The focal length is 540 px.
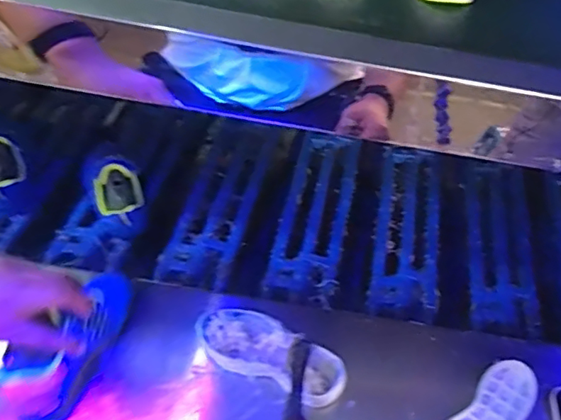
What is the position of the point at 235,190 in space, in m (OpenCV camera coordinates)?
(-0.065, -0.033, 0.873)

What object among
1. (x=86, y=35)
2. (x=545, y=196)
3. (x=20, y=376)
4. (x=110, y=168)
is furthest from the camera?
(x=545, y=196)

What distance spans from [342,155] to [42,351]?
0.526 m

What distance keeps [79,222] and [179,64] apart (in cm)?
27.8

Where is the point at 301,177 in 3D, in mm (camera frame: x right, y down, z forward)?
(37, -52, 859)

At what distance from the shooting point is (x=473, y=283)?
736 mm

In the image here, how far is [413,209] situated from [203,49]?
417mm

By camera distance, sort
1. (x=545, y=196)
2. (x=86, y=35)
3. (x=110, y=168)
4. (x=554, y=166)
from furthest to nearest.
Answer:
(x=545, y=196)
(x=110, y=168)
(x=86, y=35)
(x=554, y=166)

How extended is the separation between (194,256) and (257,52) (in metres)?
0.326

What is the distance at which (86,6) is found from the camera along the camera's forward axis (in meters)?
0.483

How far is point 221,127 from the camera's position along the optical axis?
952mm

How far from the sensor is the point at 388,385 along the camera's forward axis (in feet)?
2.048

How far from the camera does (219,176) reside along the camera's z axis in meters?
0.892

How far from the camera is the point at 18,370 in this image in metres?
0.554

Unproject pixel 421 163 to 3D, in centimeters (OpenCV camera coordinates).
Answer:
(24.6, -8.0, 90.2)

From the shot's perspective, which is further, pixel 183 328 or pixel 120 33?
pixel 120 33

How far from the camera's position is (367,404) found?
0.617m

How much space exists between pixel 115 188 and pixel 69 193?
0.469 feet

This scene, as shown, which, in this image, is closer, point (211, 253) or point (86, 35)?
point (86, 35)

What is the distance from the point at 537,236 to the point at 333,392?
0.450 meters

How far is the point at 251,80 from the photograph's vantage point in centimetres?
85.7

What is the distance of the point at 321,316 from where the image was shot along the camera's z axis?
67.8 centimetres

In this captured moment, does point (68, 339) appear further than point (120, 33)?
No
